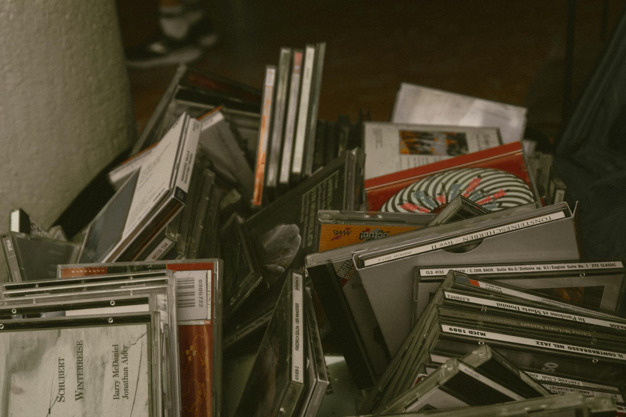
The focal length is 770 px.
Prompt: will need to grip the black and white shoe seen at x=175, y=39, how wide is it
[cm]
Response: 10.9

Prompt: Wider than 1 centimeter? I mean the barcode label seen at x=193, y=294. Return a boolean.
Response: True

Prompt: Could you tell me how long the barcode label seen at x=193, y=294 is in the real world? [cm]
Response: 3.5

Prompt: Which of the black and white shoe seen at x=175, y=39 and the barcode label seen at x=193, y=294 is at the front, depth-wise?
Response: barcode label

